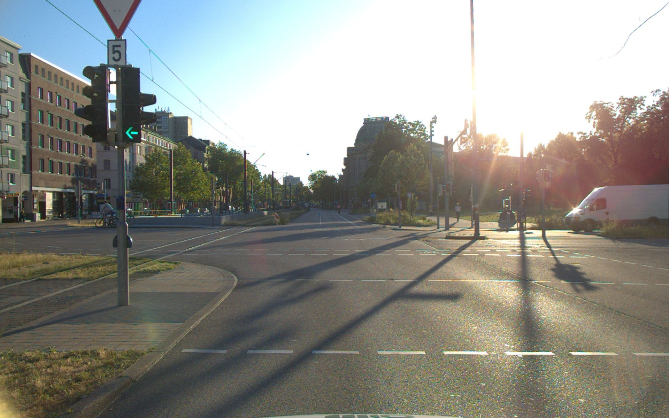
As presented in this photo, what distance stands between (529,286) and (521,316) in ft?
11.4

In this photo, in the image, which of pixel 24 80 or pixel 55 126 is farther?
pixel 55 126

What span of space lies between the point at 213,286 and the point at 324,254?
24.6 feet

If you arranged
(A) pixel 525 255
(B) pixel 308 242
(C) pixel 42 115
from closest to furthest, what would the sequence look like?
(A) pixel 525 255 → (B) pixel 308 242 → (C) pixel 42 115

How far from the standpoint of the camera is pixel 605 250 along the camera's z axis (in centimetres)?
2013

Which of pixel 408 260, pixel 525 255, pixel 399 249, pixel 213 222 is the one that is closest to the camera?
pixel 408 260

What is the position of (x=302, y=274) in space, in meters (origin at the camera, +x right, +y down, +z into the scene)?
(-0.85, 1.48, 12.72)

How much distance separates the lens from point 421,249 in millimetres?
19871

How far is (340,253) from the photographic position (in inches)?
725

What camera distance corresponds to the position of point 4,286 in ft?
37.1

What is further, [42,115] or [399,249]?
[42,115]

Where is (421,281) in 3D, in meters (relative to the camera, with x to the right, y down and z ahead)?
(1.69, 1.50, 11.58)

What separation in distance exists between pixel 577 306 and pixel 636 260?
31.7 ft

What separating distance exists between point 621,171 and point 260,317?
256 feet

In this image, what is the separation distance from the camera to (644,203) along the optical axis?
3483 cm

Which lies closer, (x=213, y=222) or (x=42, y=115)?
(x=213, y=222)

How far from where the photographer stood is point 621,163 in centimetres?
7727

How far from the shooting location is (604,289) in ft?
35.4

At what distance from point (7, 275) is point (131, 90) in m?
6.74

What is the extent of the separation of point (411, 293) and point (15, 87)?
7388 centimetres

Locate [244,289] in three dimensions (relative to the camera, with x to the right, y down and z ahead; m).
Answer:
(-1.78, 1.50, 10.53)

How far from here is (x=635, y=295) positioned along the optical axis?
10086 millimetres

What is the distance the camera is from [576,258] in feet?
56.6
